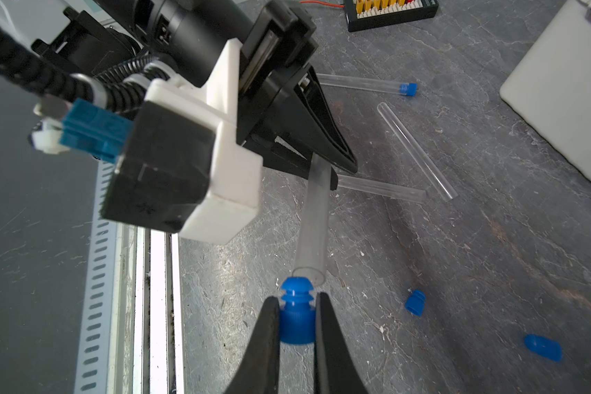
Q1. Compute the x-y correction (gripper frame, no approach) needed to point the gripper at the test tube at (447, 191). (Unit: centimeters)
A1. Move 18.8 cm to the right and 4.7 cm down.

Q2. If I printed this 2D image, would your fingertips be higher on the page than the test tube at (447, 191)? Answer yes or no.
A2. No.

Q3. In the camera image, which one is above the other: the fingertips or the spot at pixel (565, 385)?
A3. In the camera image, the fingertips are above the spot at pixel (565, 385).

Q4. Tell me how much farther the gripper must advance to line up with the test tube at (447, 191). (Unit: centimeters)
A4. About 18.7 cm along the axis.

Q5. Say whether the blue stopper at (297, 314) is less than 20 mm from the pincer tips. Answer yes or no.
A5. Yes.

